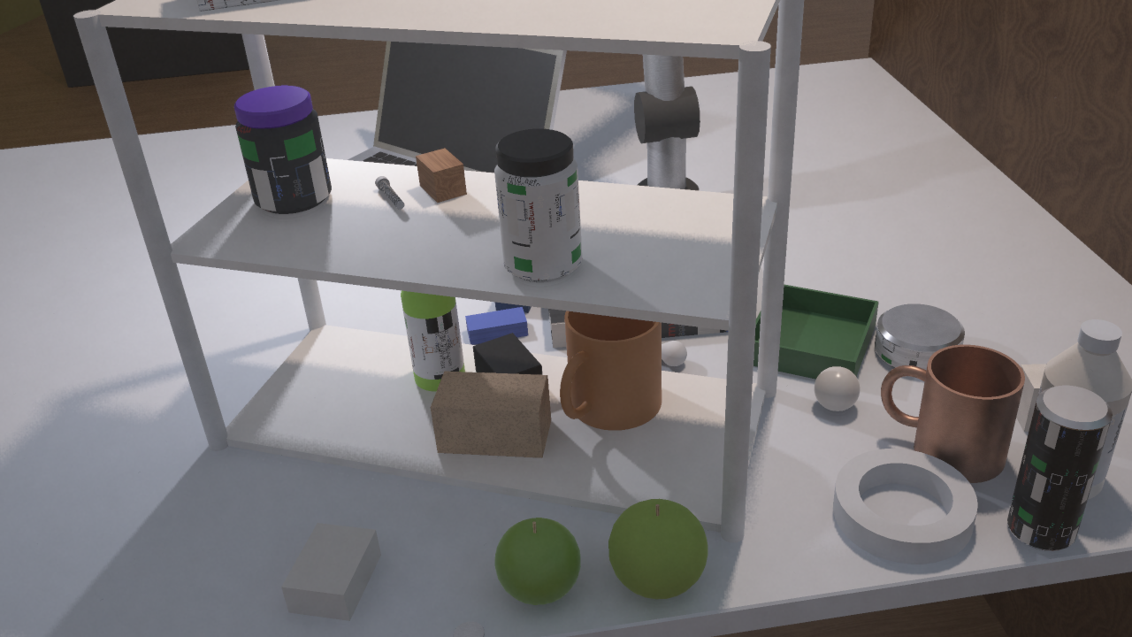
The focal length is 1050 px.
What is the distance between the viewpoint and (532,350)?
1.125 m

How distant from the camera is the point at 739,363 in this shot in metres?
0.776

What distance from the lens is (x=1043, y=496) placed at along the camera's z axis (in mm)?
822

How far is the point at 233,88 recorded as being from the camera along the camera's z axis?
365.4cm

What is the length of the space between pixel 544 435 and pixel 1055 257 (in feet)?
2.189

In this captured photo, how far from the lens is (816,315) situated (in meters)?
1.147

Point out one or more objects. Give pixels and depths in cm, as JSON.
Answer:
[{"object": "bulb", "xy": [673, 353], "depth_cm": 107.1}, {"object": "mug", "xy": [611, 371], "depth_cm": 95.5}]

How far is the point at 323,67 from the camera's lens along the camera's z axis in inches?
149.00

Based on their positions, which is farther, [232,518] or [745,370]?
[232,518]

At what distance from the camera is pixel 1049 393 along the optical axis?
808 mm

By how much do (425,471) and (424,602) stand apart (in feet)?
0.487

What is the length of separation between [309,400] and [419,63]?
2.054 feet

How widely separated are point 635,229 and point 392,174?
261 mm

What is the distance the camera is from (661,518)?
0.805m

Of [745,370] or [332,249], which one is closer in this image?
[745,370]

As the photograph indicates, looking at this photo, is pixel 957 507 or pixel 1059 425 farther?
pixel 957 507

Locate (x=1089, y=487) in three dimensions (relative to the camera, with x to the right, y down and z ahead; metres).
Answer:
(0.408, 0.131, 0.817)

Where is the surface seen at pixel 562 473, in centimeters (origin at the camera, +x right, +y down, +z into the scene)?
(-0.3, 14.0, 94.7)
